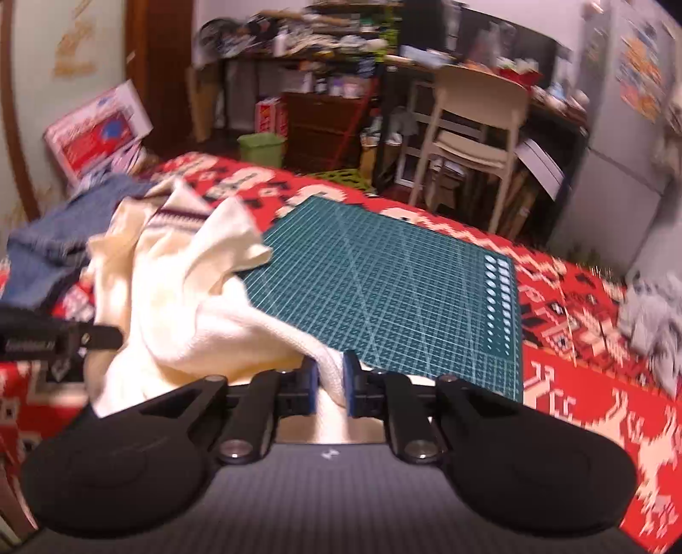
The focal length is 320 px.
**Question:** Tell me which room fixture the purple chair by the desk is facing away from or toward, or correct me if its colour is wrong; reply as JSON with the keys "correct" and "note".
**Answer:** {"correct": false, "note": "The chair by the desk is beige, not purple."}

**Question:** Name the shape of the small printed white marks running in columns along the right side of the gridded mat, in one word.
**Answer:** Circles

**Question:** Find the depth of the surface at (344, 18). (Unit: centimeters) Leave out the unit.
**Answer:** 143.8

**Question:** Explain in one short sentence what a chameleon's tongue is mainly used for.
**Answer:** A chameleon uses its long, sticky tongue to catch insects and other prey.

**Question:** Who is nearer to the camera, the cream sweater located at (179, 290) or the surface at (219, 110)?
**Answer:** cream sweater located at (179, 290)

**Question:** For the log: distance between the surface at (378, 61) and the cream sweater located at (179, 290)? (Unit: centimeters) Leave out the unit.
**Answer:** 158.9

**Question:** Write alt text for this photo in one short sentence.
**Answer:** A black robotic gripper holds cream fabric over a patterned surface in a cluttered room.

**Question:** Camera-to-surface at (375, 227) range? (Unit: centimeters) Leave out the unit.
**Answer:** 39.7

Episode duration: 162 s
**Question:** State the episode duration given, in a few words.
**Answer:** 162 seconds

